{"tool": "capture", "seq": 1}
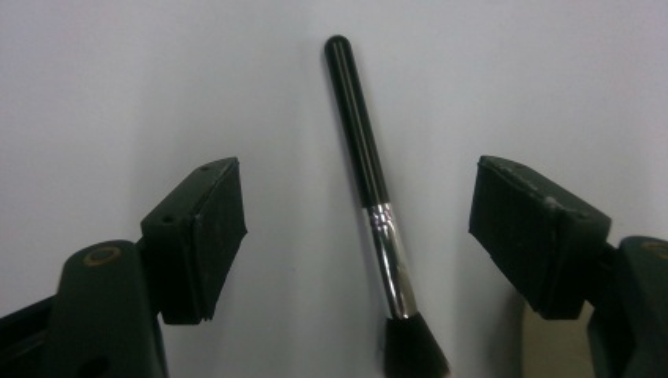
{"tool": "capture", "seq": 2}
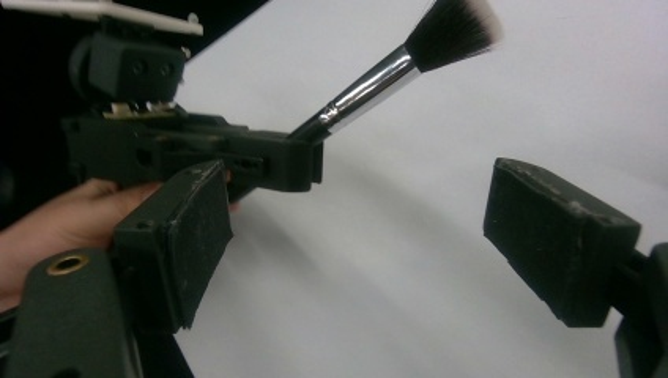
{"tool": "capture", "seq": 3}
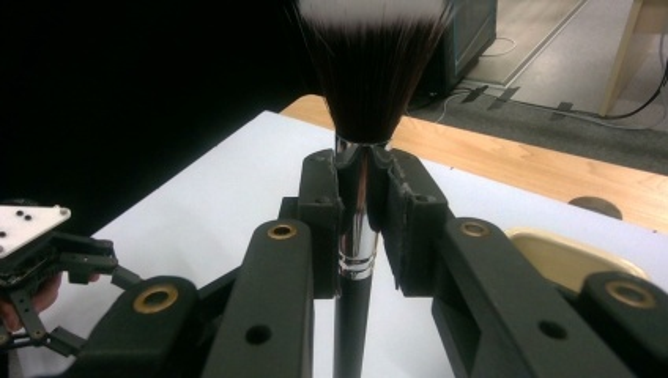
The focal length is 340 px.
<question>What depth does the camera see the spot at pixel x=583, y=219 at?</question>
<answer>That's 33.5 centimetres.</answer>
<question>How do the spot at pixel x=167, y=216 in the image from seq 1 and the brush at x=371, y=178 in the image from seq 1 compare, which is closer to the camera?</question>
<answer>Pretty sure it's the spot at pixel x=167, y=216 in the image from seq 1.</answer>
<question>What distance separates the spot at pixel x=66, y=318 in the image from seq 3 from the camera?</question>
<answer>It's 42.1 centimetres away.</answer>
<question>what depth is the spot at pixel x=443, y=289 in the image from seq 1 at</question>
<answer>Roughly 14.8 centimetres.</answer>
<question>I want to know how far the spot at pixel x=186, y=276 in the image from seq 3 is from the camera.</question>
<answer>The spot at pixel x=186, y=276 in the image from seq 3 sits about 41.9 centimetres away.</answer>
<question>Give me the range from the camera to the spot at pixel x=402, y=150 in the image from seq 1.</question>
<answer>I'd say 15.2 centimetres.</answer>
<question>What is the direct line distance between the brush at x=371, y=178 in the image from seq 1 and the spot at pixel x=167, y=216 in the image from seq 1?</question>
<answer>Around 8.7 centimetres, point to point.</answer>
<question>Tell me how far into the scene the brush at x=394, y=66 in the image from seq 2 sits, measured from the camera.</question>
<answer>Somewhere near 13.4 centimetres.</answer>
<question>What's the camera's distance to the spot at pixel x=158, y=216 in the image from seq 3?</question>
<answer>Depth: 51.7 centimetres.</answer>
